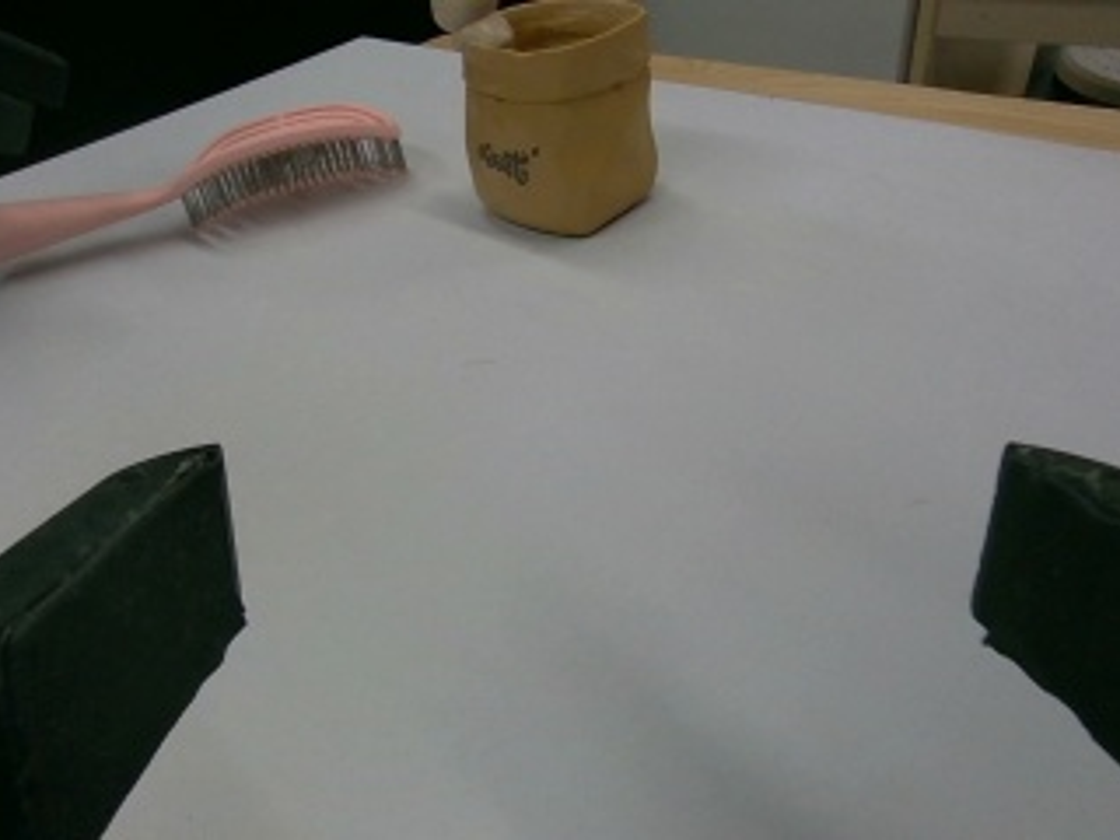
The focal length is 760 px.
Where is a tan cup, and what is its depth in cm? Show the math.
Location: (558, 131)
Edges: (465, 121), (647, 113)
Size in pixels = sqrt((647 - 465)**2 + (121 - 113)**2) = 182 px
True size ~ 7.6 cm
Distance = focal length * true size / size in pixels = 760 * 7.6 / 182 = 31.7 cm
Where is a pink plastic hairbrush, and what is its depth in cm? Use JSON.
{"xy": [306, 148], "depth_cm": 39.6}
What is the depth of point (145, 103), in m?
1.209
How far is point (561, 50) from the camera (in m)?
0.275
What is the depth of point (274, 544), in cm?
21.8
